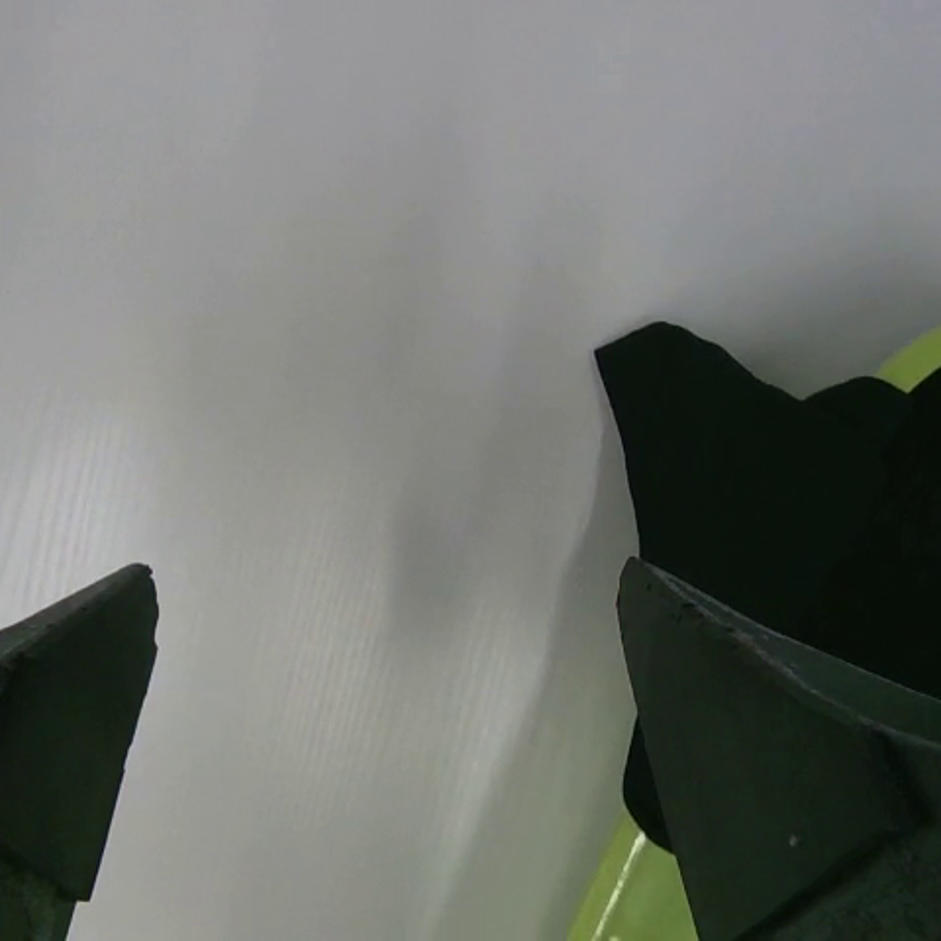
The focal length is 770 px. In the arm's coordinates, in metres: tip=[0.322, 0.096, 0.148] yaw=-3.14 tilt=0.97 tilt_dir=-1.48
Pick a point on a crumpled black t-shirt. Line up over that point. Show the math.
Crumpled black t-shirt: at (763, 471)
Where the gripper would land: (441, 564)
Error right in the picture: about 0.090 m
Error up in the picture: about 0.027 m
Picture right, in the arm's axes = (cos(yaw), sin(yaw)) = (cos(-3.14), sin(-3.14)) = (-1.000, -0.002)
Picture up, in the arm's axes = (-sin(yaw), cos(yaw)) = (0.002, -1.000)
Move = error right * picture right + error up * picture up = 0.090 * (-1.000, -0.002) + 0.027 * (0.002, -1.000) = (-0.090, -0.027) m
New position = tip + move = (0.322, 0.096) + (-0.090, -0.027) = (0.232, 0.069) m
Length of the move = sqrt((-0.090)^2 + (-0.027)^2) = 0.094 m
Lined up to begin with (within 0.02 m)? 0.094 >= 0.02, so no
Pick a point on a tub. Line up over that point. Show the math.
Tub: at (645, 892)
Where the gripper would land: (441, 564)
Error right in the picture: about 0.071 m
Error up in the picture: about -0.112 m
Picture right, in the arm's axes = (cos(yaw), sin(yaw)) = (cos(-3.14), sin(-3.14)) = (-1.000, -0.002)
Picture up, in the arm's axes = (-sin(yaw), cos(yaw)) = (0.002, -1.000)
Move = error right * picture right + error up * picture up = 0.071 * (-1.000, -0.002) + (-0.112) * (0.002, -1.000) = (-0.071, 0.112) m
New position = tip + move = (0.322, 0.096) + (-0.071, 0.112) = (0.251, 0.208) m
Length of the move = sqrt((-0.071)^2 + 0.112^2) = 0.133 m
Lined up to begin with (within 0.02 m)? 0.133 >= 0.02, so no
